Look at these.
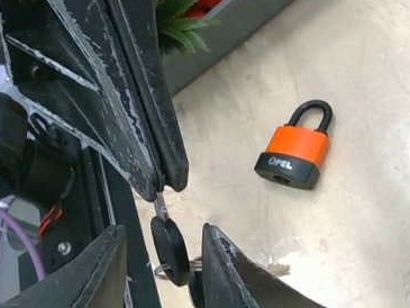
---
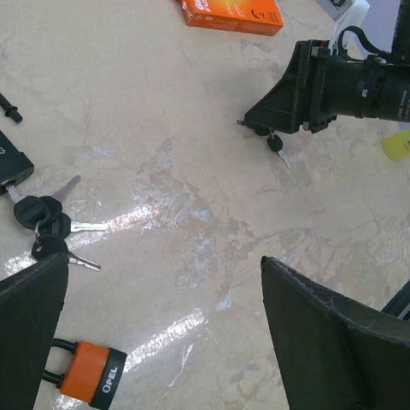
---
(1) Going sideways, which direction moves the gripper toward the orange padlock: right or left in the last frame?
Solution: left
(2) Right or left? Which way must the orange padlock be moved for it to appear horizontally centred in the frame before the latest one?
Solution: left
